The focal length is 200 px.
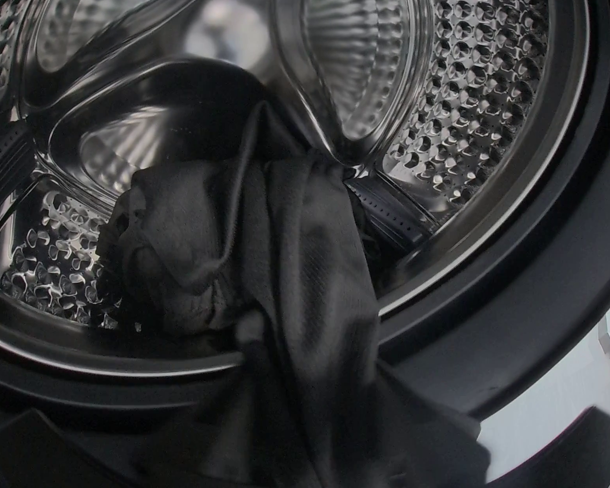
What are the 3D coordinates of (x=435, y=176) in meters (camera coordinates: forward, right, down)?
(0.225, 0.166, -0.087)

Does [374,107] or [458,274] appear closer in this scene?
[458,274]

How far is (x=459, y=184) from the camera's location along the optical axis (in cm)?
20.1

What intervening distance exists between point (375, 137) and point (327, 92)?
0.11m

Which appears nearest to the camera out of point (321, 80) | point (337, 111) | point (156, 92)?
point (156, 92)

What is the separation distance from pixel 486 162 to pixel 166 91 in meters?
0.34

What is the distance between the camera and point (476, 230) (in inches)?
3.69

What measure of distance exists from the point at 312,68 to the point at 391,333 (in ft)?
0.83

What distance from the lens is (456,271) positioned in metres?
0.09

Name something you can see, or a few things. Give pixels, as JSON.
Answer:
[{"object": "steel drum", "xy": [474, 69]}, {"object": "black garment", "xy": [303, 302]}]

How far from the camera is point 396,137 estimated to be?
27.0 cm

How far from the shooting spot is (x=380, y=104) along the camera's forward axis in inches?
10.35

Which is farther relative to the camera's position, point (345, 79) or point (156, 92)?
point (345, 79)

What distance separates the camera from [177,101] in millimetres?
163

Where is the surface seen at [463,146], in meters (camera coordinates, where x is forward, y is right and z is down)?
(0.191, 0.189, -0.118)

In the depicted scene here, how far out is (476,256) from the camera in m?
0.09

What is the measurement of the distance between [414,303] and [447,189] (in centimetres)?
19.2

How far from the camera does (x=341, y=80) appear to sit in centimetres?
21.1
